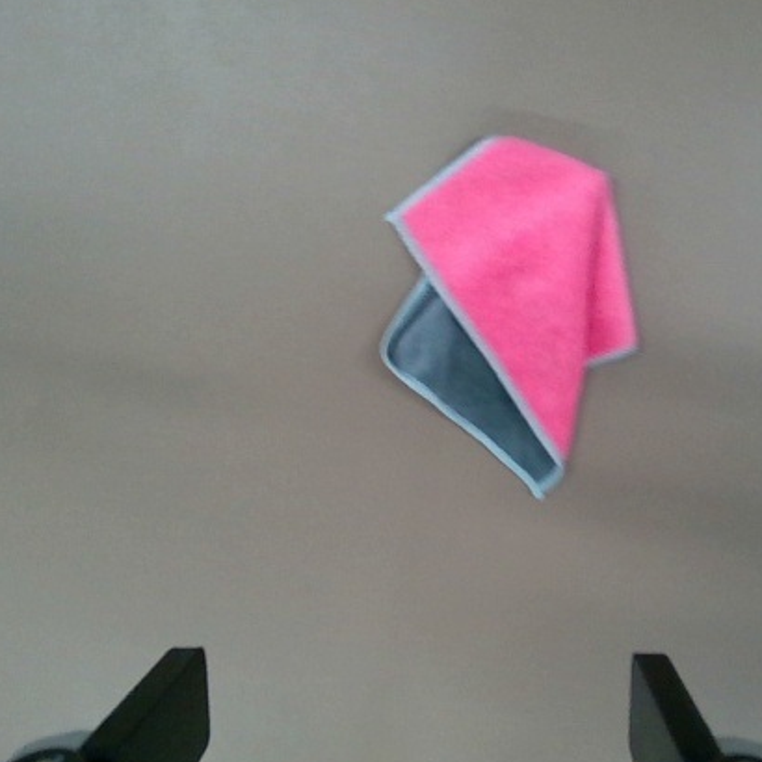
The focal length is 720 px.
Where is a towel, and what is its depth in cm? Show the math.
Location: (519, 302)
Opposite edges: (429, 398), (610, 189)
Size in pixels = √((610 − 429)² + (398 − 189)²) = 276 px
Real size ≈ 17.6 cm
Distance from the camera = focal length × real size / size in pixels = 720 × 17.6 / 276 = 45.9 cm
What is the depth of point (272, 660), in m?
0.56
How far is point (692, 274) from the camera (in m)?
0.46
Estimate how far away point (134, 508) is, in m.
0.52
